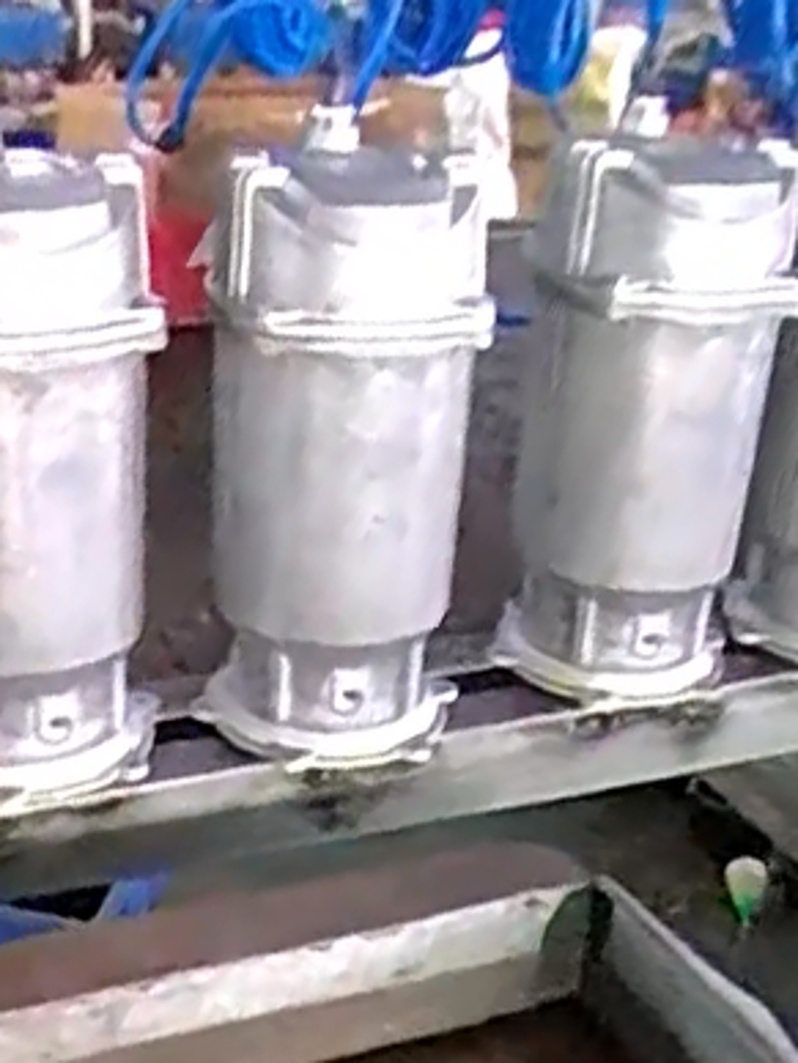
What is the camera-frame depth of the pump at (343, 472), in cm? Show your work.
Edge pixels: (347, 107), (331, 760)
True span across the view ≈ 32.1 cm
Apparent span = √((347 - 331)² + (760 - 107)²) = 653 px
Focal length ≈ 1600 px
Depth = focal length · true span / apparent span = 1600 · 32.1 / 653 = 78.7 cm
